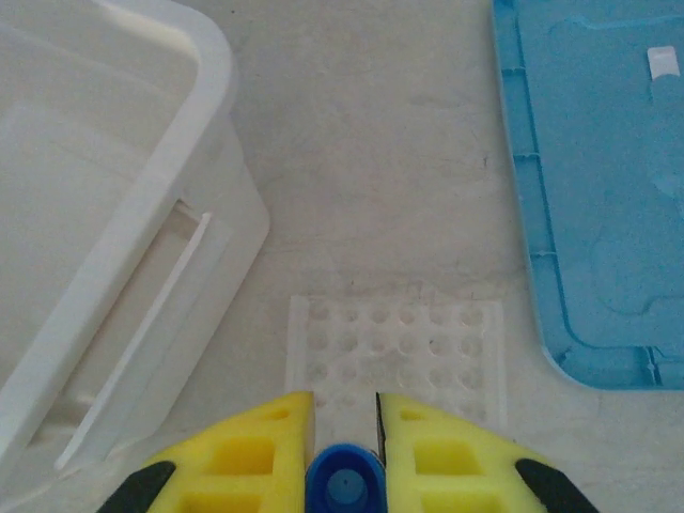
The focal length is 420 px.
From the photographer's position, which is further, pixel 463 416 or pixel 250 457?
pixel 463 416

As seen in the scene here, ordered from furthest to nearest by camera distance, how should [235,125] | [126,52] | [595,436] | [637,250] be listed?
1. [235,125]
2. [637,250]
3. [595,436]
4. [126,52]

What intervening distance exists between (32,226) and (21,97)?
118 millimetres

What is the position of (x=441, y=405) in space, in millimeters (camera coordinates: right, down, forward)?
(69, 98, 277)

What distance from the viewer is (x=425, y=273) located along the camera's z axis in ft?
0.988

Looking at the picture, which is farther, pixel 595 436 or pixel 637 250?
pixel 637 250

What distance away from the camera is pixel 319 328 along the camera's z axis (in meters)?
0.299

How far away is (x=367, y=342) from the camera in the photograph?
292 mm

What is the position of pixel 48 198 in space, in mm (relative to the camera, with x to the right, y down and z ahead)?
(-241, -50, 348)

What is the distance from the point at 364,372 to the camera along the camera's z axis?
11.32 inches

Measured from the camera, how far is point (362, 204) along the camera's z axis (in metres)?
0.320

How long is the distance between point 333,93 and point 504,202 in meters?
0.163

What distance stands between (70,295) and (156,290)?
2.7 cm

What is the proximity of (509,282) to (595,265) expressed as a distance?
0.058m

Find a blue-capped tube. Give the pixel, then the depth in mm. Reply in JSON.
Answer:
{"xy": [344, 486], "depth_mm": 75}

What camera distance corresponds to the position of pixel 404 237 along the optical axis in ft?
1.017

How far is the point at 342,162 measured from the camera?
1.084 feet

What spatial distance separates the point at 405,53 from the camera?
35.0 cm
